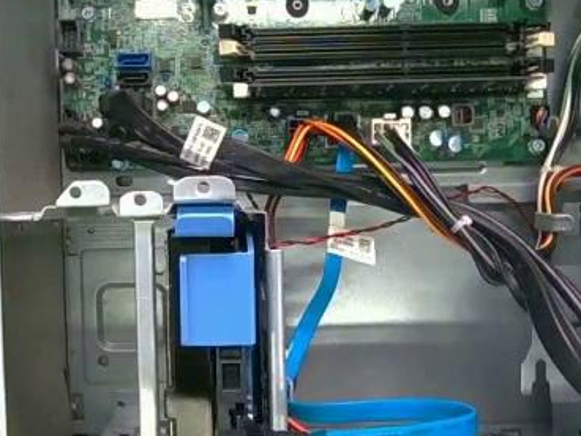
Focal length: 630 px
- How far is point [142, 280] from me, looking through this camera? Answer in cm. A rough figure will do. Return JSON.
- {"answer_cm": 18}
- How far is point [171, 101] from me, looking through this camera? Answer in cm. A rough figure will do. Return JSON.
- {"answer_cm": 31}
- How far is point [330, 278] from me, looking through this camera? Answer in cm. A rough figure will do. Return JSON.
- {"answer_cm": 27}
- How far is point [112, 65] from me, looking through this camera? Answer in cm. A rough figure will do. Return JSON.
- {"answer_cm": 31}
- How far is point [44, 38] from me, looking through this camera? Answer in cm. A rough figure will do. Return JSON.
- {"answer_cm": 28}
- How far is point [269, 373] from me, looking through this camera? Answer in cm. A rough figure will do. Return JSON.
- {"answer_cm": 19}
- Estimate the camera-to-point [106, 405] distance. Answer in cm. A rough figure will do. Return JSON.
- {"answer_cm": 32}
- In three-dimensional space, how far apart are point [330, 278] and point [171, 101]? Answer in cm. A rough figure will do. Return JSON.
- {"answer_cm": 12}
